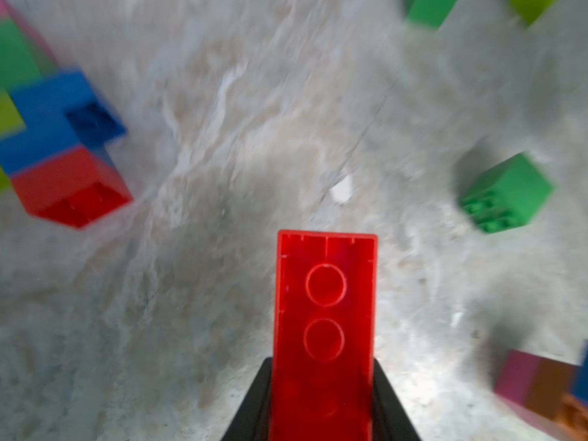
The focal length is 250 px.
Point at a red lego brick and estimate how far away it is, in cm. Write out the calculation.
Position in the image: (325, 291)
Edges: (274, 335), (373, 338)
Apparent span = √((373 − 274)² + (338 − 335)²) = 99 px
Physical span ≈ 3.1 cm
Depth = focal length × physical span / apparent span = 250 × 3.1 / 99 = 7.8 cm
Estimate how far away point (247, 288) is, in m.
0.150
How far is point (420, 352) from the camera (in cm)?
16.0
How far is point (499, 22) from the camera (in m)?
0.235
